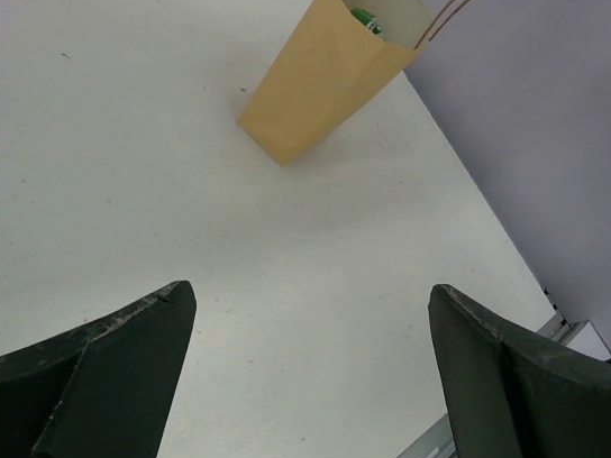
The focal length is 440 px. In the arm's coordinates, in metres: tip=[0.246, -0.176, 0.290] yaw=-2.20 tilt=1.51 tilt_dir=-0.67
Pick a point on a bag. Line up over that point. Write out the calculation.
Bag: at (331, 65)
Spot straight below the gripper: (132, 435)
Error right in the image ≈ 0.076 m
Error up in the image ≈ 0.329 m
Image right, in the arm's axes = (cos(yaw), sin(yaw)) = (cos(-2.20), sin(-2.20)) = (-0.589, -0.808)
Image up, in the arm's axes = (-sin(yaw), cos(yaw)) = (0.808, -0.589)
Move = error right × image right + error up × image up = 0.076 × (-0.589, -0.808) + 0.329 × (0.808, -0.589) = (0.221, -0.255) m
Goal = tip + move = (0.246, -0.176) + (0.221, -0.255) = (0.467, -0.431) m
Distance to move = √(0.221² + (-0.255)²) = 0.337 m
Lined up before the move (within 0.02 m)? 0.337 ≥ 0.02, so no
